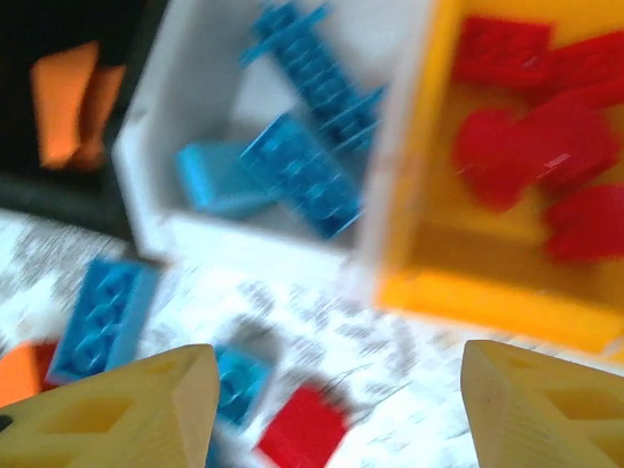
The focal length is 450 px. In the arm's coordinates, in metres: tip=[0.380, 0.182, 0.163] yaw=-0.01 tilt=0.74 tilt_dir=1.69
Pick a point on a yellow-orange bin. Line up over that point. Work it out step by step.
Yellow-orange bin: pixel (503, 302)
Spot straight below the gripper: (372, 341)
Gap right in the picture ≈ 0.059 m
Gap up in the picture ≈ 0.016 m
Picture right, in the arm's axes = (cos(yaw), sin(yaw)) = (cos(-0.01), sin(-0.01)) = (1.000, -0.010)
Picture up, in the arm's axes = (-sin(yaw), cos(yaw)) = (0.010, 1.000)
Move = gap right × picture right + gap up × picture up = 0.059 × (1.000, -0.010) + 0.016 × (0.010, 1.000) = (0.059, 0.015) m
Target = tip + move = (0.380, 0.182) + (0.059, 0.015) = (0.439, 0.197) m
Length of the move = √(0.059² + 0.015²) = 0.061 m
Lined up before the move (within 0.02 m)? 0.061 ≥ 0.02, so no
